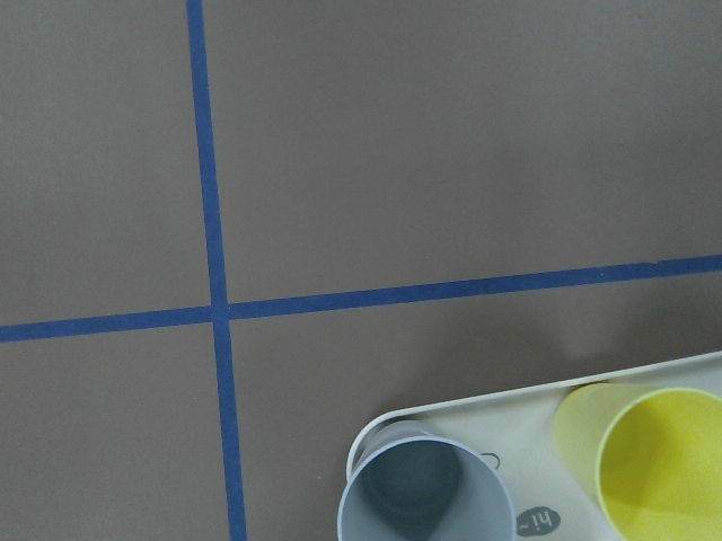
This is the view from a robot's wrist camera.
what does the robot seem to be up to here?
it looks like it's handling cups, maybe picking them up or setting them down.
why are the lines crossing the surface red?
they're blue, not red
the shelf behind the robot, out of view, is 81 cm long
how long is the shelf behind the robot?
the shelf is 81 cm long.
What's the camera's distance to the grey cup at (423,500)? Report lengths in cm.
30.5
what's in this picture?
a grey cup and a yellow cup at the bottom right by a white tray-like thing, on a grey-brown surface with crossing blue lines.
